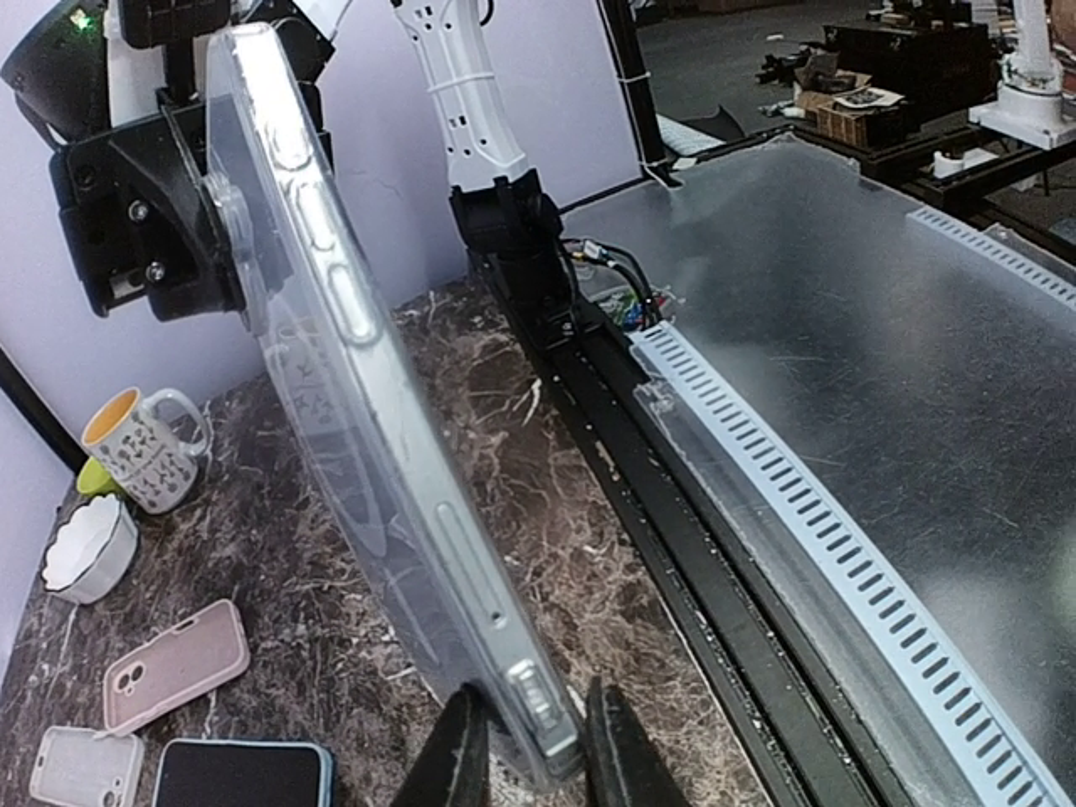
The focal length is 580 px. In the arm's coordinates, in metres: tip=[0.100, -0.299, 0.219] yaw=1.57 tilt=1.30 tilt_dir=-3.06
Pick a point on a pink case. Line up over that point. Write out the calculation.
Pink case: pixel (199, 654)
Going straight down, the gripper lands at: (538, 711)
Offset right in the picture ≈ -0.337 m
Offset up in the picture ≈ 0.128 m
Picture right, in the arm's axes = (cos(yaw), sin(yaw)) = (cos(1.57), sin(1.57)) = (0.001, 1.000)
Picture up, in the arm's axes = (-sin(yaw), cos(yaw)) = (-1.000, 0.001)
Move = offset right * picture right + offset up * picture up = -0.337 * (0.001, 1.000) + 0.128 * (-1.000, 0.001) = (-0.128, -0.337) m
New position = tip + move = (0.100, -0.299) + (-0.128, -0.337) = (-0.028, -0.636) m
Distance to move = sqrt((-0.128)^2 + (-0.337)^2) = 0.360 m
Lined up before the move (within 0.02 m)? 0.360 >= 0.02, so no
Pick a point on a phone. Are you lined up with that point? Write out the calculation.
Phone: pixel (204, 772)
Going straight down, the gripper lands at: (538, 711)
Offset right in the picture ≈ -0.293 m
Offset up in the picture ≈ 0.030 m, ignoring height (the point only appears below the landing spot because of the viewpoint)
Picture right, in the arm's axes = (cos(yaw), sin(yaw)) = (cos(1.57), sin(1.57)) = (0.001, 1.000)
Picture up, in the arm's axes = (-sin(yaw), cos(yaw)) = (-1.000, 0.001)
Move = offset right * picture right + offset up * picture up = -0.293 * (0.001, 1.000) + 0.030 * (-1.000, 0.001) = (-0.030, -0.293) m
New position = tip + move = (0.100, -0.299) + (-0.030, -0.293) = (0.070, -0.592) m
Distance to move = sqrt((-0.030)^2 + (-0.293)^2) = 0.295 m
Lined up (within 0.02 m)? 0.295 >= 0.02, so no
